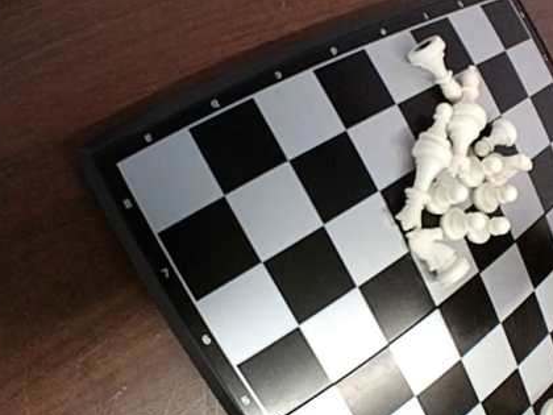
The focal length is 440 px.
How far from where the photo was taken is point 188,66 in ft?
0.652

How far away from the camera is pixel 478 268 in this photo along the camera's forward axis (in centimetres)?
21.1

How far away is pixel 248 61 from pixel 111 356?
15.0cm

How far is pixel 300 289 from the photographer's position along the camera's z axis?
18.6 centimetres

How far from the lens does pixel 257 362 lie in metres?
0.178

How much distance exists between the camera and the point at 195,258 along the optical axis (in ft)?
0.577

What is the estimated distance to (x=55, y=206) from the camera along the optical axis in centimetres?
17.8

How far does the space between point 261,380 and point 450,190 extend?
0.126 metres

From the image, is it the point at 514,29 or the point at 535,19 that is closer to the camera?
the point at 514,29

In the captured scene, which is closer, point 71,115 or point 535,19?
point 71,115

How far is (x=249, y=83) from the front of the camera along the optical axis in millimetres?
188

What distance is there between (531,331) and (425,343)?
7.6cm

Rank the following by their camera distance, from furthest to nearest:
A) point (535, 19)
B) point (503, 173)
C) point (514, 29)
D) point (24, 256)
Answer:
1. point (535, 19)
2. point (514, 29)
3. point (503, 173)
4. point (24, 256)

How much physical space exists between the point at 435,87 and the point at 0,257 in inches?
8.81

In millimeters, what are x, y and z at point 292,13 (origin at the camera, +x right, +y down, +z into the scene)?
(8, -100, 215)

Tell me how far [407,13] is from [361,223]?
116 mm

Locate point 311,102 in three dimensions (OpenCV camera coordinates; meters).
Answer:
(0.016, -0.047, 0.195)

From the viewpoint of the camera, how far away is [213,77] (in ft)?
0.661

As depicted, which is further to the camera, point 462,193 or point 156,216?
point 462,193

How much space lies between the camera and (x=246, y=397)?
176 mm

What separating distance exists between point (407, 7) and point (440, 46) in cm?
3.6

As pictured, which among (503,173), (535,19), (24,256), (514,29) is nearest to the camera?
(24,256)

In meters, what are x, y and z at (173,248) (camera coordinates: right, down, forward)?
(-0.041, 0.016, 0.174)
